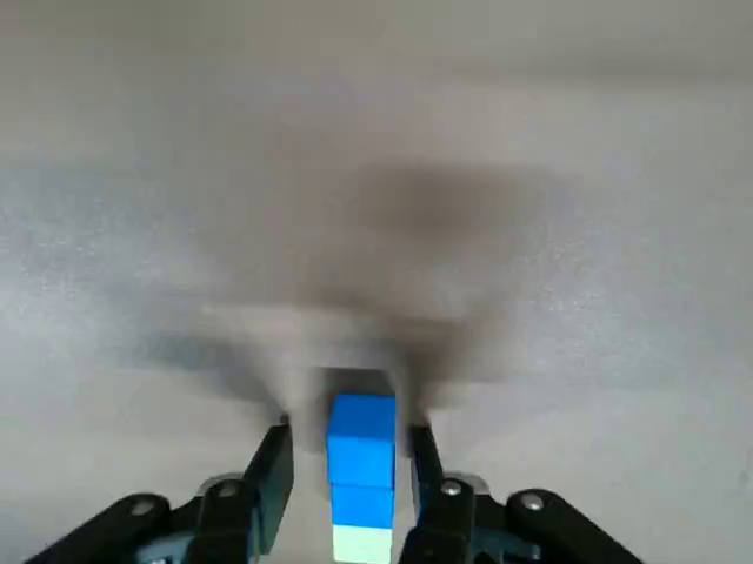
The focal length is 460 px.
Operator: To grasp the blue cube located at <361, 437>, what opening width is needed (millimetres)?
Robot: roughly 19 mm
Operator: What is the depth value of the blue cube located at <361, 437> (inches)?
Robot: roughly 5.0 in
